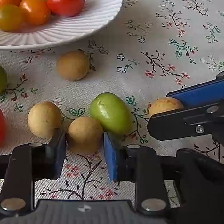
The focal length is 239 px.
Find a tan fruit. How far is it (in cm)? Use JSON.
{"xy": [85, 135], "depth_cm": 15.3}
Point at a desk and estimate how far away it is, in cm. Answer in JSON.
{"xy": [203, 15], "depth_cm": 34.4}
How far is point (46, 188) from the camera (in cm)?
14.3
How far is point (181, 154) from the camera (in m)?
0.100
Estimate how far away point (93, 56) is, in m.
0.231
